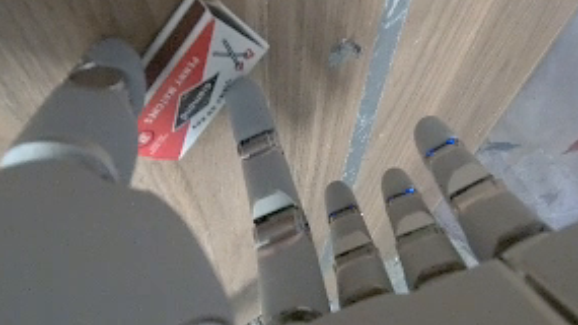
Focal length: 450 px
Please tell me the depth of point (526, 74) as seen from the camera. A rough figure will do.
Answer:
Around 460 millimeters.
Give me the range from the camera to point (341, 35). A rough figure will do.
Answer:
I'd say 207 millimeters.
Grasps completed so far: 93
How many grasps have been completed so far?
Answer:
So far, 93 grasps have been completed.
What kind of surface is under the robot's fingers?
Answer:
A light wood-grain surface
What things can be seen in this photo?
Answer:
There is a robot hand with grey fingers, a red and white matchbox, and a wooden surface with a shiny grey strip across it.
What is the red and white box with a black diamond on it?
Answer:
It is a box of penny matches.
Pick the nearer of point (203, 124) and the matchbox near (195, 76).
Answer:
The matchbox near (195, 76) is in front.
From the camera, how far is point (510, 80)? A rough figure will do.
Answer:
Looks like 438 millimeters.
